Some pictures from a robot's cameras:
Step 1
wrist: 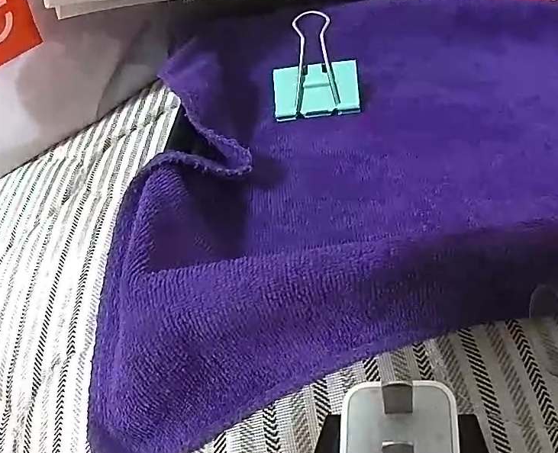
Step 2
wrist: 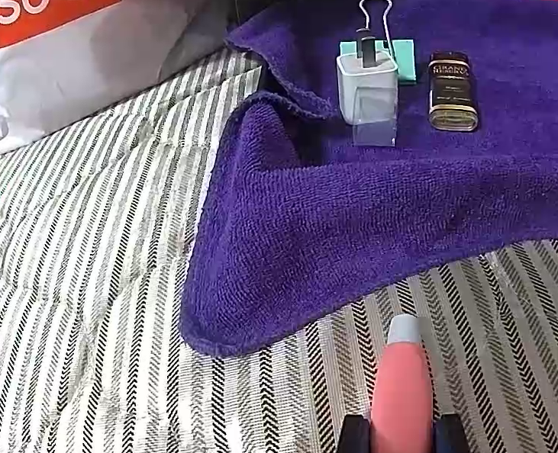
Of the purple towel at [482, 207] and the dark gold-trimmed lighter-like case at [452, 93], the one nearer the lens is the purple towel.
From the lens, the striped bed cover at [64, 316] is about 17.7 centimeters away.
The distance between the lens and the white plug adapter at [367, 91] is 20.5 centimeters.
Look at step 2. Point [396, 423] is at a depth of 10.7 centimeters.
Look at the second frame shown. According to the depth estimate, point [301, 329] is 14.7 centimeters from the camera.
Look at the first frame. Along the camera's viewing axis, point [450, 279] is 11.8 centimeters out.
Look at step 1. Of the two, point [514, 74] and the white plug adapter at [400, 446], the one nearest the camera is the white plug adapter at [400, 446].
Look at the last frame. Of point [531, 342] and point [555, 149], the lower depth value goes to point [531, 342].
